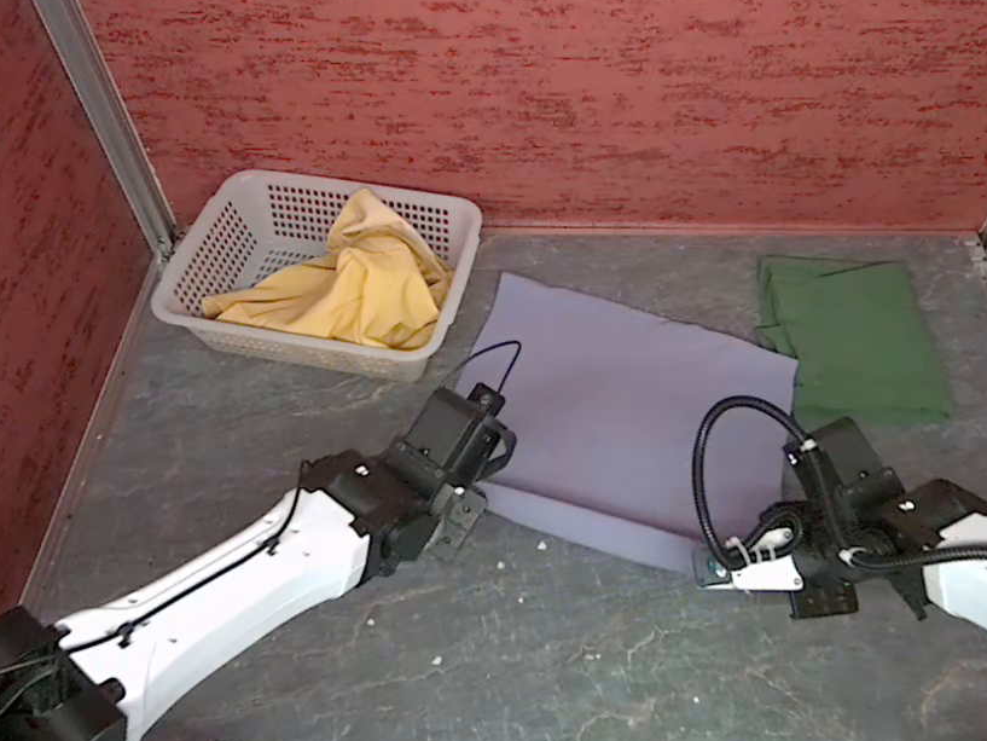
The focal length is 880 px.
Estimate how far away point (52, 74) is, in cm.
102.6
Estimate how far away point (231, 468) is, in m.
0.998
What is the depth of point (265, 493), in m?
0.989
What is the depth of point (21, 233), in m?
0.946
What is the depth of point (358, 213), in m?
1.144
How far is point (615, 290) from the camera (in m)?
1.186
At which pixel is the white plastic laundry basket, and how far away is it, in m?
(359, 277), 0.986 m
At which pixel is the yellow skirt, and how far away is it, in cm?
(379, 283), 98.9 cm
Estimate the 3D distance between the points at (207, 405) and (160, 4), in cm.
47.3
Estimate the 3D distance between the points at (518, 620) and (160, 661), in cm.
48.9
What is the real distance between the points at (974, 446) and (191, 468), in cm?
91.3
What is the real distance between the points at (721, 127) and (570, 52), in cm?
23.1
